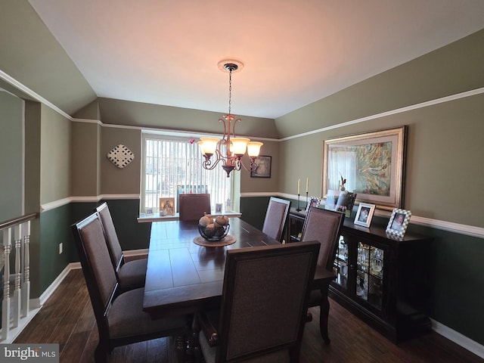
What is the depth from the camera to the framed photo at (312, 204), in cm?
328.7
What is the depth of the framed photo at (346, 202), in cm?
282.2
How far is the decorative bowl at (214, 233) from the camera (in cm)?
208.0
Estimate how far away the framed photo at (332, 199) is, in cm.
306.4
